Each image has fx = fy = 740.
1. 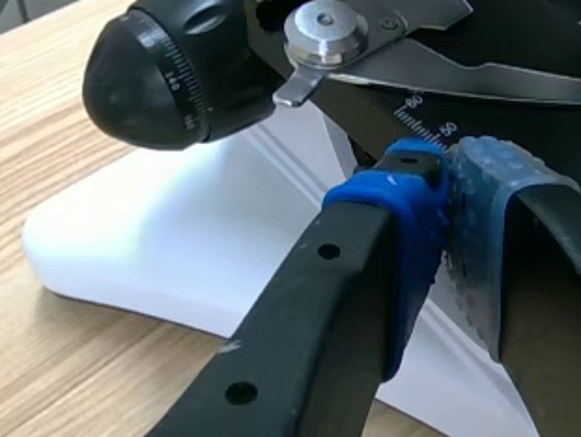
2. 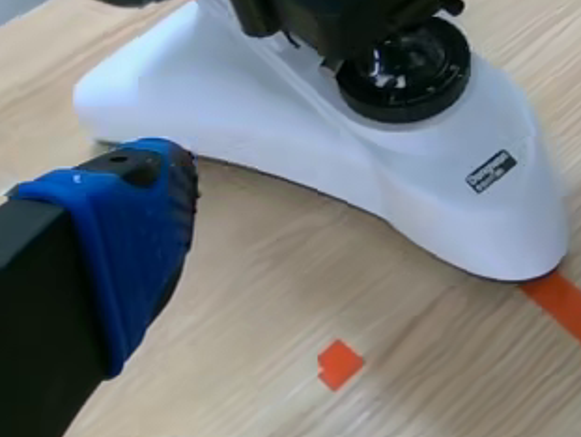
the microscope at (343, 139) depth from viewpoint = 34.2 cm
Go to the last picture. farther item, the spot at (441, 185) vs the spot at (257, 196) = the spot at (257, 196)
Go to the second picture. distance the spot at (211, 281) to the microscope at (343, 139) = 10.8 cm
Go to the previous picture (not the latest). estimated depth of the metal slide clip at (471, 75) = 15.1 cm
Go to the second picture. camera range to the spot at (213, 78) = 39.1 cm
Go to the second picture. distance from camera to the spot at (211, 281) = 39.3 cm
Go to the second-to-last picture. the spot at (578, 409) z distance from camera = 9.1 cm
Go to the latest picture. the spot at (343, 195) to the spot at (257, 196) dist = 6.3 cm
